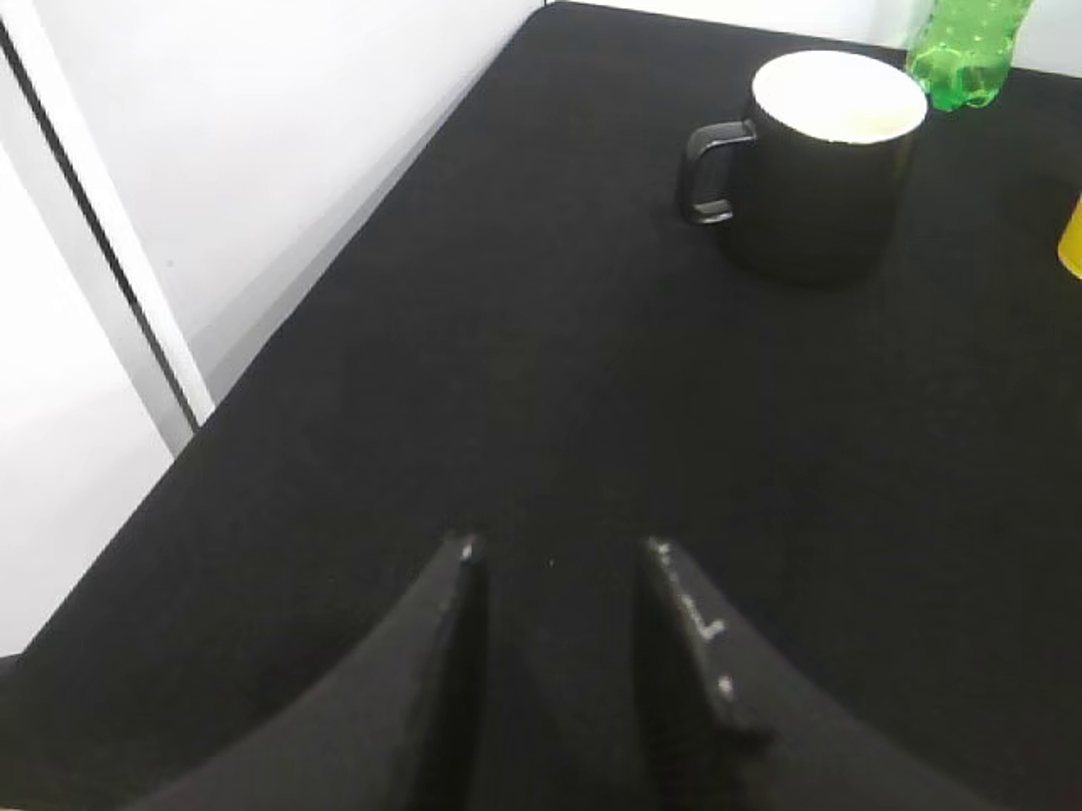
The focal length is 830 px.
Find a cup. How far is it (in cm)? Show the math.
Location: (805, 210)
Edge pixels: (763, 272), (828, 51)
Apparent size = √((828 − 763)² + (272 − 51)²) = 230 px
Actual size ≈ 11.0 cm
Depth = focal length × actual size ÷ apparent size = 830 × 11.0 ÷ 230 = 39.7 cm
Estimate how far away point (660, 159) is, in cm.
49.3
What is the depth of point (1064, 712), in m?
0.278
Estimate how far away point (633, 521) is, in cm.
32.3
